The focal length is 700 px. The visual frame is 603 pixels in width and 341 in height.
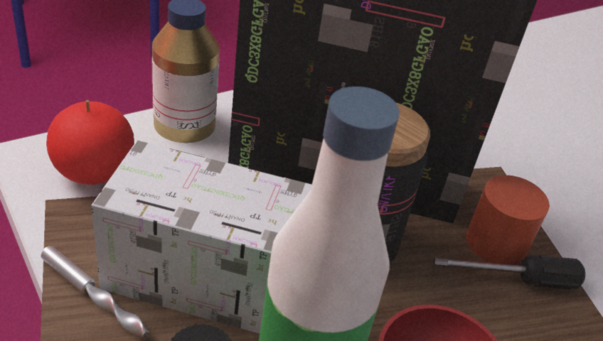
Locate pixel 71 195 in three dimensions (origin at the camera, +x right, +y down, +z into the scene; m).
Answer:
(-0.183, 0.020, 0.556)

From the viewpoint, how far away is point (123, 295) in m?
0.49

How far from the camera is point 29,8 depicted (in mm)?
2321

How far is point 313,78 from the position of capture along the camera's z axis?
1.725 ft

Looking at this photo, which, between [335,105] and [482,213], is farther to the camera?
[482,213]

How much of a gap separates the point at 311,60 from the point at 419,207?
15.9cm

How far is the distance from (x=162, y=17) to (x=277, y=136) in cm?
193.4

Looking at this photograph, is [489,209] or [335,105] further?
[489,209]

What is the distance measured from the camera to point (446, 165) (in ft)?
1.80

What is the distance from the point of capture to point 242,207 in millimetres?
451

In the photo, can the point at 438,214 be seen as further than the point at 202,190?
Yes

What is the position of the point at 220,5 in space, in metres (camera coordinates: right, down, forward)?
(-0.290, -0.589, 2.495)

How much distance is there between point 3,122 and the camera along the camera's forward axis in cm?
186.7

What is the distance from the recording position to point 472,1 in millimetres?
462

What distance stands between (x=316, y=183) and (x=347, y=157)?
28mm

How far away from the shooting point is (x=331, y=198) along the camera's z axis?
31.0 cm

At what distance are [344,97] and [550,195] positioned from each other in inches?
15.55

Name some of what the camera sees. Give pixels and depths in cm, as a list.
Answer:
- bottle (185, 74): 57.6 cm
- cylinder (507, 219): 52.7 cm
- box (191, 233): 43.1 cm
